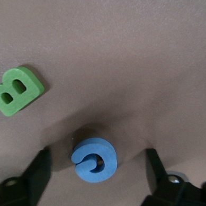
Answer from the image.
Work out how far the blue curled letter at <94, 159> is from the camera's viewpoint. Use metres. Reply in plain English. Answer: Along the camera's viewing axis, the blue curled letter at <94, 159> is 0.15 metres out.
